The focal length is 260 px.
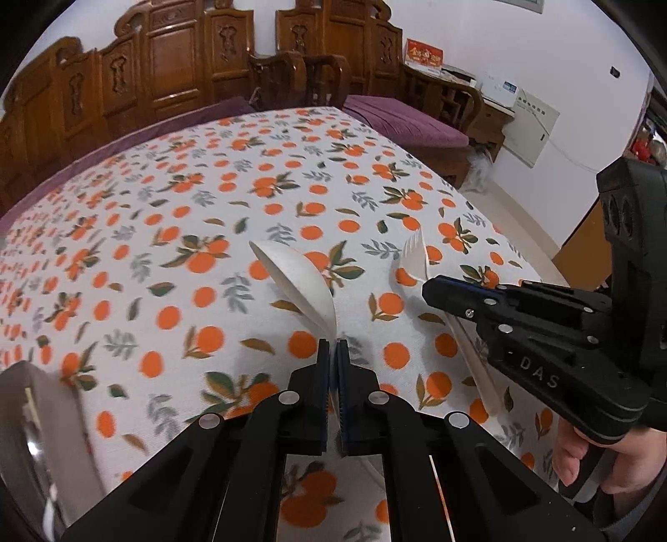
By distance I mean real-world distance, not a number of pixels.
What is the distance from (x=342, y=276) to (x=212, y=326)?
11.0cm

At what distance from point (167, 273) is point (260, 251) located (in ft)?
0.437

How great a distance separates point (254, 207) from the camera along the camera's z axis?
25.1cm

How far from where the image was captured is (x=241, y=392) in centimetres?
14.8

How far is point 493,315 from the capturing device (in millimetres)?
106

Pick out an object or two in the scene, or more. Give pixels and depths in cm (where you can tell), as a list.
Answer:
- orange-print tablecloth (167,259): 20.0 cm
- fork (417,259)
- white spoon (296,284): 11.7 cm

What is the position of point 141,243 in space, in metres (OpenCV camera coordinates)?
(-0.196, -0.041, 0.206)

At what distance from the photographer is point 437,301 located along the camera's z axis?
0.146m

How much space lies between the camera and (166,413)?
128 mm

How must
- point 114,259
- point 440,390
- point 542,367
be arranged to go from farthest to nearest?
point 114,259
point 440,390
point 542,367

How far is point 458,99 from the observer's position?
2.747ft

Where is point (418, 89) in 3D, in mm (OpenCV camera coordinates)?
(435, -995, 977)

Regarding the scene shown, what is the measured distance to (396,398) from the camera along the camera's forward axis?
7.9 cm

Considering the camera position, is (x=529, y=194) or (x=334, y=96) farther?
(x=529, y=194)

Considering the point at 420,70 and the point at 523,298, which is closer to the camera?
the point at 523,298

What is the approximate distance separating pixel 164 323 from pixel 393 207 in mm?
258

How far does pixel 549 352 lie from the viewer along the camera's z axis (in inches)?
2.82

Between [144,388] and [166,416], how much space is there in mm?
27
